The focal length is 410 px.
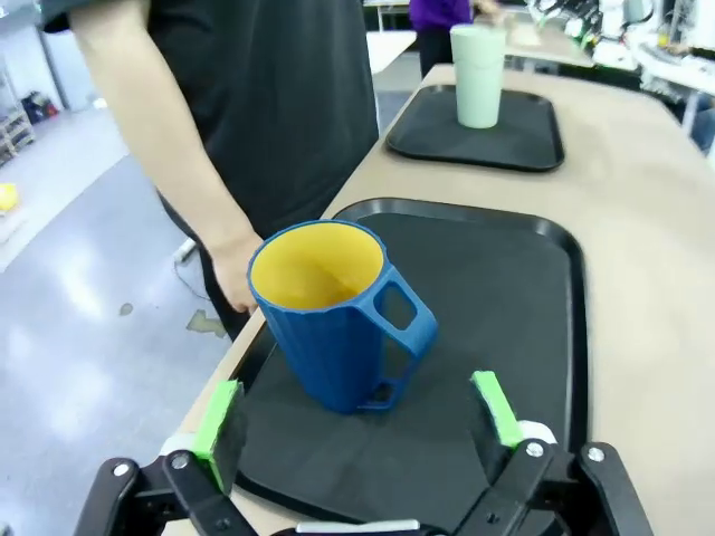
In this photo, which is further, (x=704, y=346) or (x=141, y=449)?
(x=141, y=449)

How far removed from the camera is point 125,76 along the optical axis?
0.32m

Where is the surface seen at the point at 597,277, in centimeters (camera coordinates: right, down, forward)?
(23.4, 0.3, 34.6)

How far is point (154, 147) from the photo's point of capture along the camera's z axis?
1.222ft

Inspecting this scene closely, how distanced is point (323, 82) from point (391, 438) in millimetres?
427

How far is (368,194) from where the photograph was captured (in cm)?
49.0

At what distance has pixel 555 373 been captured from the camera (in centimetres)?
27.7

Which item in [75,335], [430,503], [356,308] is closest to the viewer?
[356,308]

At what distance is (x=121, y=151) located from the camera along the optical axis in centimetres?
311.1

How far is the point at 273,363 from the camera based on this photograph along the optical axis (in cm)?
31.5

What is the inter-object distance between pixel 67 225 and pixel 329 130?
2.69 meters

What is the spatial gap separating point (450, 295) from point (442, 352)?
6.2cm

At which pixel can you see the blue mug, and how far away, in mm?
(333, 315), 192 mm

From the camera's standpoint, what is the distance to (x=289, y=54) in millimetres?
427

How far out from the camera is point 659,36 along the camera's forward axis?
72.41 inches

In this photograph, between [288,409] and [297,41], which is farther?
[297,41]

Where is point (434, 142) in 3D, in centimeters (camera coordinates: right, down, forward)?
(11.6, -19.8, 57.8)

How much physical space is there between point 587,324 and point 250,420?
27.5 centimetres
